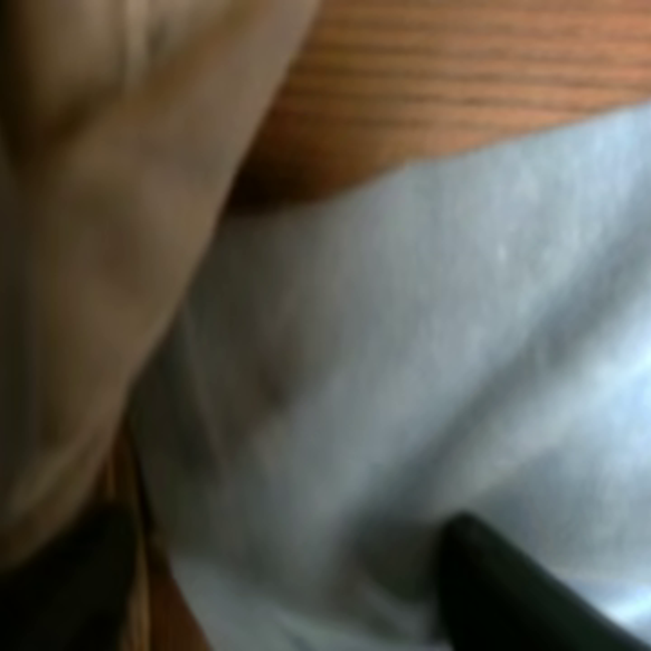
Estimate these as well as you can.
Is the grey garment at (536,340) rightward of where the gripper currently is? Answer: Yes.
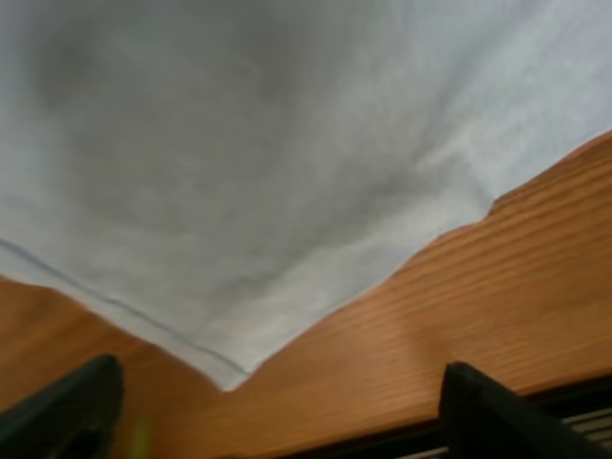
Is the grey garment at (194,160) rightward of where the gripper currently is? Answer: No.
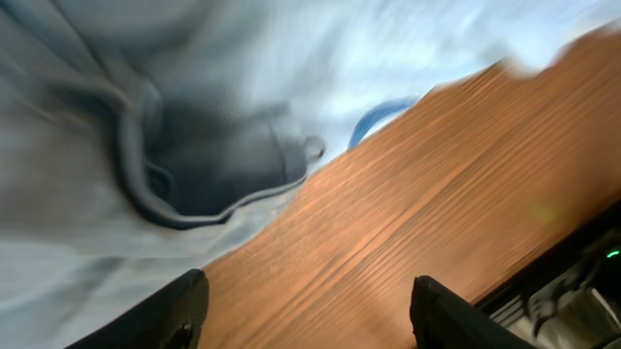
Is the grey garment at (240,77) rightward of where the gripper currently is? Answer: No.
